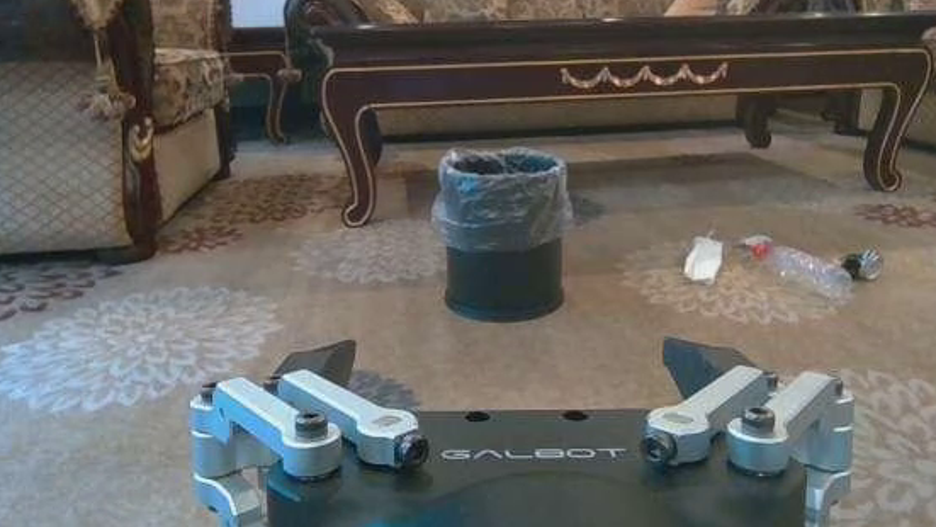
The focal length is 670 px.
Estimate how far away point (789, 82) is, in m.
1.781
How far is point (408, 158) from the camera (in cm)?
260.4
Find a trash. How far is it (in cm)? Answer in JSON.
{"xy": [705, 257], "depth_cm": 140.4}
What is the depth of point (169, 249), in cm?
162.2
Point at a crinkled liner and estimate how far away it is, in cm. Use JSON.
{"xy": [501, 199], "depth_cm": 113.2}
